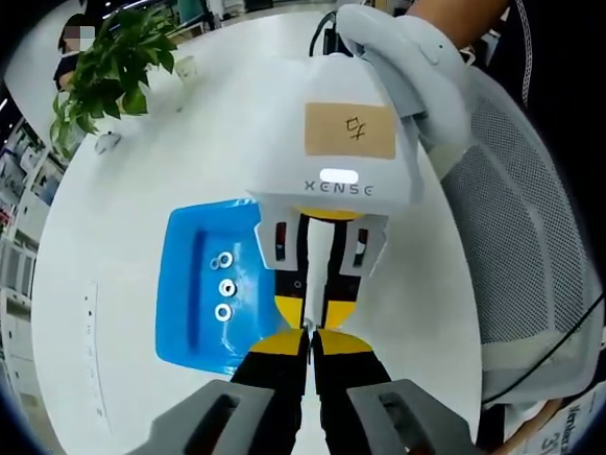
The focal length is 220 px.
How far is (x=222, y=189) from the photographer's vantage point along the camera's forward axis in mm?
297

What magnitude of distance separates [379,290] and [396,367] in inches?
3.50

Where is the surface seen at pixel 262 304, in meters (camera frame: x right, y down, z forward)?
(-0.044, 0.082, 0.222)

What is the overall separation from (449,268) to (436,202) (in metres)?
0.091

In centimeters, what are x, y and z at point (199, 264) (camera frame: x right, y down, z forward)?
(-12.7, 4.5, 24.8)

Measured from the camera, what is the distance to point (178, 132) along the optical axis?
1.249 ft

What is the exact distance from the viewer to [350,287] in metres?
0.150

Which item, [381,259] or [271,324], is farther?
[381,259]

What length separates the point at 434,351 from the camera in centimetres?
18.0

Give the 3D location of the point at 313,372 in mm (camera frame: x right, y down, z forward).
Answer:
(10, 146, 189)

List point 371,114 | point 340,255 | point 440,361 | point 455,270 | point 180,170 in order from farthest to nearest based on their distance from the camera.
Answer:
1. point 180,170
2. point 455,270
3. point 440,361
4. point 340,255
5. point 371,114

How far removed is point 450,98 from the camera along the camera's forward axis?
4.3 centimetres

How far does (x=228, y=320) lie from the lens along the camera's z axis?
217 millimetres

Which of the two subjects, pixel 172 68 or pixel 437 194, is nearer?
pixel 437 194

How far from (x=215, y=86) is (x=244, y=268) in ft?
1.610

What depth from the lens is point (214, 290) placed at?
0.765 ft

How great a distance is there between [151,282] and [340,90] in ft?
1.034

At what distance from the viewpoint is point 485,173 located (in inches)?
9.45

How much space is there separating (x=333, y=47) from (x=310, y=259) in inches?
8.04

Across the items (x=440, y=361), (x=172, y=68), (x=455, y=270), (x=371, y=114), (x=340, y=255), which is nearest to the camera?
(x=371, y=114)

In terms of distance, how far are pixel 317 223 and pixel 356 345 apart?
0.184 metres

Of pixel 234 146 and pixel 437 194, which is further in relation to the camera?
pixel 234 146

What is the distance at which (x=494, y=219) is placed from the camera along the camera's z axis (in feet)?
0.741
